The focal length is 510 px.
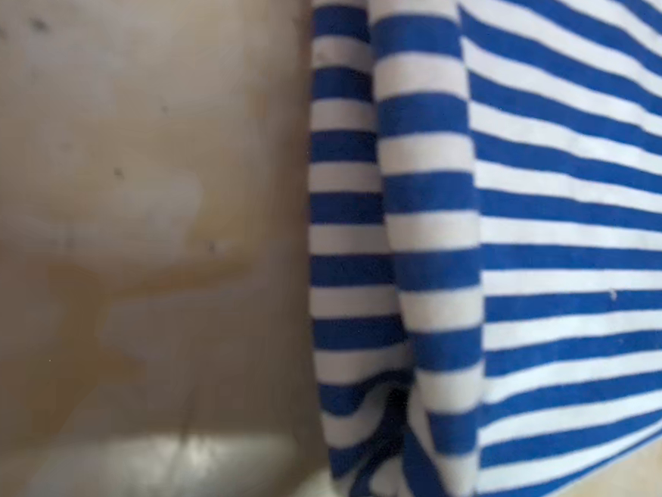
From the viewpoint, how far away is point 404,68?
0.066m

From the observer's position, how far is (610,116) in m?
0.109

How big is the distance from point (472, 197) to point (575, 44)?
0.053 m

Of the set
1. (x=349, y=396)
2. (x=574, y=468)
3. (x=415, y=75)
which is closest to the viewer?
(x=415, y=75)

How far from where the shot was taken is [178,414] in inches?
3.36

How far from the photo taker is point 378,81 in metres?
0.069

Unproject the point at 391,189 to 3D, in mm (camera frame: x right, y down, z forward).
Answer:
(9, -8, 70)

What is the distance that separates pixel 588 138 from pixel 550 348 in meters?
0.045

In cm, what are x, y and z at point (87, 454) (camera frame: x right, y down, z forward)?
(-3.2, 2.6, 7.9)

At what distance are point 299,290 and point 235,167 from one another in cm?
2.4

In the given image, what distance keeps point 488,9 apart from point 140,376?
0.078 metres

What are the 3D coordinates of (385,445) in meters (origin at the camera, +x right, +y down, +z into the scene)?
(0.010, 0.031, 0.088)

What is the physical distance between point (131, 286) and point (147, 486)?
29 millimetres

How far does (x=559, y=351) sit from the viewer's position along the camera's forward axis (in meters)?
0.111

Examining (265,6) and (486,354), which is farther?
(486,354)

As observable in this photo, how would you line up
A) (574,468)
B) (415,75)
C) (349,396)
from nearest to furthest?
(415,75) < (349,396) < (574,468)

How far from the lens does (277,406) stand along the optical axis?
9.6cm

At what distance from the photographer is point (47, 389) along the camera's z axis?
7.4 cm

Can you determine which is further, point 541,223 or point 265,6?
point 541,223

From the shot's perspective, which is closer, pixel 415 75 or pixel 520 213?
pixel 415 75

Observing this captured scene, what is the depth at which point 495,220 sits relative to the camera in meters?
0.096

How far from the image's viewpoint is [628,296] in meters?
0.124
